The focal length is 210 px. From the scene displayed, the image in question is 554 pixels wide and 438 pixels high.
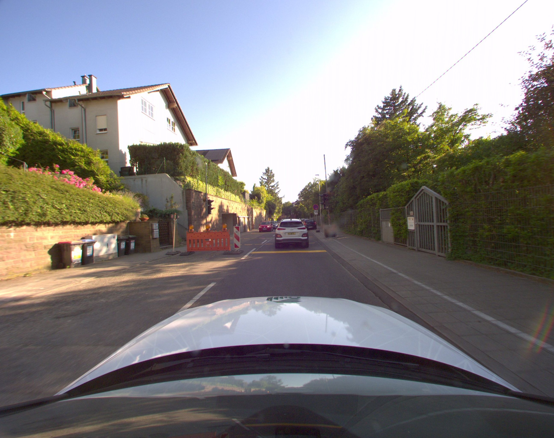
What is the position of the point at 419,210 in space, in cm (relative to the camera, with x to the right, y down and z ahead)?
(515, -26, 769)

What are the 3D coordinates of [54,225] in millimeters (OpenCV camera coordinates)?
(-7905, 256, 7238)

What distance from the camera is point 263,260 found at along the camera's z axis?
7926mm

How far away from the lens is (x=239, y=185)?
3102 centimetres

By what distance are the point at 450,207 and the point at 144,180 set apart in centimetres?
1774

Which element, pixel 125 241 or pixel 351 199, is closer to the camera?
pixel 125 241

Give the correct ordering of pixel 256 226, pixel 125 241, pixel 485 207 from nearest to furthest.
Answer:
1. pixel 485 207
2. pixel 125 241
3. pixel 256 226

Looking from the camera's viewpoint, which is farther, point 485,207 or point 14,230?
point 14,230

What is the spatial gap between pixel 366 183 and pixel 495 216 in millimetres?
9674

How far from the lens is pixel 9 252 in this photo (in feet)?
19.9

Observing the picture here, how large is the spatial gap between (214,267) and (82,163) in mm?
12845

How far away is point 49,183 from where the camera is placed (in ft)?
24.1

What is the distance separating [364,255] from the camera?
25.4 ft

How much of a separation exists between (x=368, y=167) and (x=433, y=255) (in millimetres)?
9209

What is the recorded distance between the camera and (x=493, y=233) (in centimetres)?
524

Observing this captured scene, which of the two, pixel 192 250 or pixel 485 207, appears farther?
pixel 192 250

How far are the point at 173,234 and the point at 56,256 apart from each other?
5.59 meters

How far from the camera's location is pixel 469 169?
562 centimetres

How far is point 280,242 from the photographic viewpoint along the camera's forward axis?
34.3ft

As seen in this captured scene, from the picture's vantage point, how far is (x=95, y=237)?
8.32 metres

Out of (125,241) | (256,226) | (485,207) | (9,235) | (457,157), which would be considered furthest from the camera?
(256,226)

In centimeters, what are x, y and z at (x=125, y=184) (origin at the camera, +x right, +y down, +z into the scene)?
(-1154, -249, 1544)

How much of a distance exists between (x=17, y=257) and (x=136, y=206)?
5239mm
